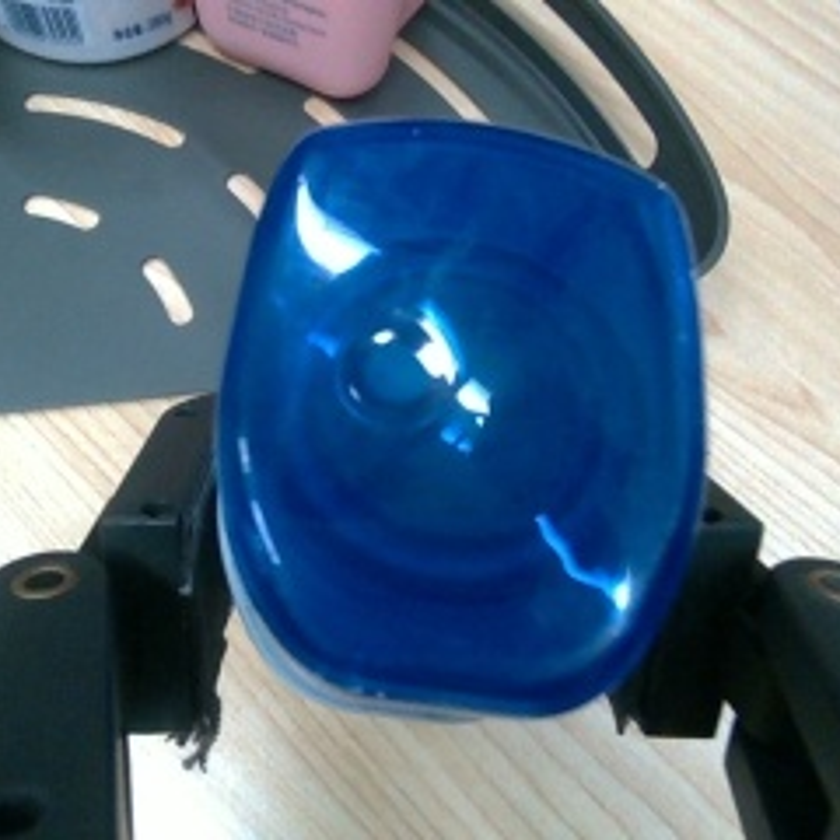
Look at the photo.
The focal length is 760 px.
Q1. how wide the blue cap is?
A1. roughly 4.5 cm

